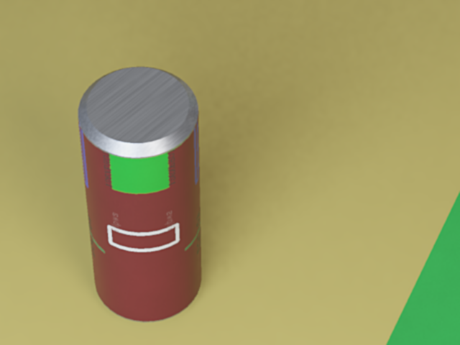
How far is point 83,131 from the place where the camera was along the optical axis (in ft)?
2.429

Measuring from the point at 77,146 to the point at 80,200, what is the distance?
0.037m

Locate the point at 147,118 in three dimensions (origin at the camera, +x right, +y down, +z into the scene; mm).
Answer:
(-36, -23, 740)

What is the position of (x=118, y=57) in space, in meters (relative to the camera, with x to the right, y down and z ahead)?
(-0.062, -0.064, 0.946)

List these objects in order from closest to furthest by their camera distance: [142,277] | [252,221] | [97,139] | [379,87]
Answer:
1. [97,139]
2. [142,277]
3. [252,221]
4. [379,87]

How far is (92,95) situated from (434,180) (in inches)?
8.79

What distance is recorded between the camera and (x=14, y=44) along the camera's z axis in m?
0.952

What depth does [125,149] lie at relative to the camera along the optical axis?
73.1 centimetres

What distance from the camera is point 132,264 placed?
792mm

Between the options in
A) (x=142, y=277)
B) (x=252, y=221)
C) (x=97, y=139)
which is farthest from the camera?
(x=252, y=221)

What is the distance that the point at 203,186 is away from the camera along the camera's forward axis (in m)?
0.888

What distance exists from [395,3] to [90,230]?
26.7cm

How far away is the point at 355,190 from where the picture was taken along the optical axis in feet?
2.908

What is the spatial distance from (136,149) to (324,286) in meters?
0.160

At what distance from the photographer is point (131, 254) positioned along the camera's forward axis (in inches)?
30.96

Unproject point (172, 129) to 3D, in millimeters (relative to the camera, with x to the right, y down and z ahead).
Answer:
(-25, -18, 736)

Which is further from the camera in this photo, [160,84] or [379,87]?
[379,87]

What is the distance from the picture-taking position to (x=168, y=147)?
73.4cm

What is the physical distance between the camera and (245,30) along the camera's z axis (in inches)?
37.76

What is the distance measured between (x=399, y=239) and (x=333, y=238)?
0.110 feet

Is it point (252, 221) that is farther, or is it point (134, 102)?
point (252, 221)

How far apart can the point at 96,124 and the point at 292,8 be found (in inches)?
10.29

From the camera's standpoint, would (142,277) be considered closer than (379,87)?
Yes
